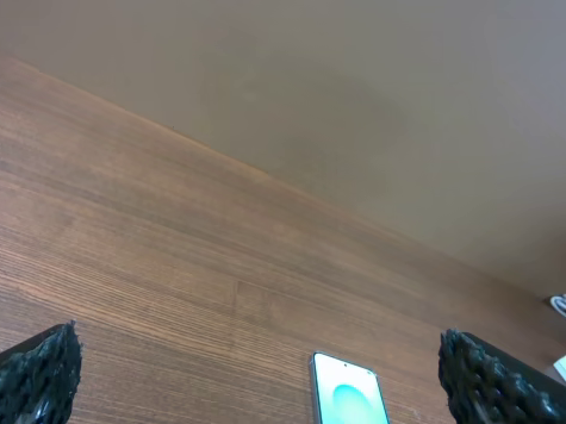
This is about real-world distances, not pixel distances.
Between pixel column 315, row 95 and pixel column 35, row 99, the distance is 37.4 centimetres.
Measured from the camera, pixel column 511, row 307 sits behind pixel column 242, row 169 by 9.9 centimetres.
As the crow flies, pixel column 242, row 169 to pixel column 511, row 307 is 53.6 centimetres.
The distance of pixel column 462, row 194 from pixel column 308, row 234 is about 31.9 centimetres.
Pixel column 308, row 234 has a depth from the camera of 54.0 centimetres.
